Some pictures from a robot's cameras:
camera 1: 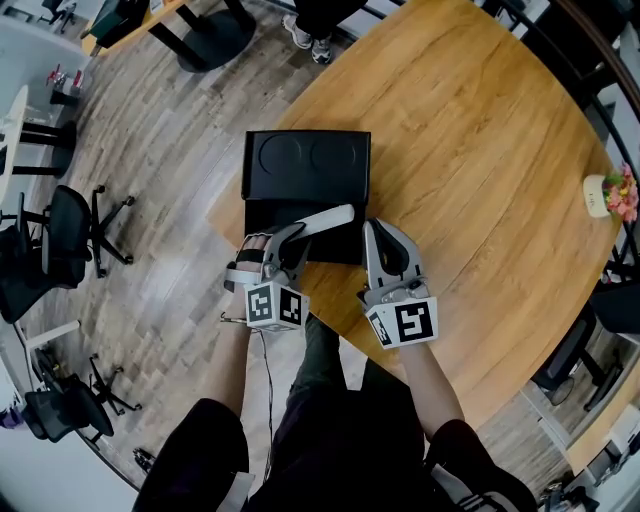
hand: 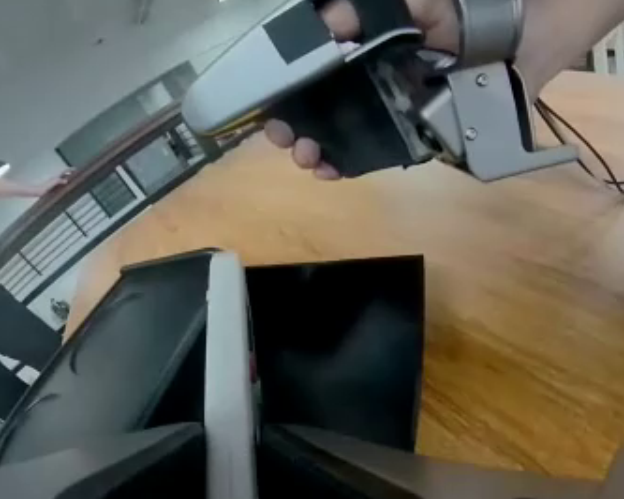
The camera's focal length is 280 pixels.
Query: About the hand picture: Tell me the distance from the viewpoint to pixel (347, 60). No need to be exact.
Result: Depth: 11 centimetres.
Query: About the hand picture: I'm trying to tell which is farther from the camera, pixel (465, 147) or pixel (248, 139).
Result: Farther: pixel (248, 139)
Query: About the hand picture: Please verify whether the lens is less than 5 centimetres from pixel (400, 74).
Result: No
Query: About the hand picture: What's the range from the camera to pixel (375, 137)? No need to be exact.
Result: Around 15 centimetres.
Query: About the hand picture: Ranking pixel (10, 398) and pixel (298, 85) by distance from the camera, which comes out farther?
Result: That's pixel (10, 398).
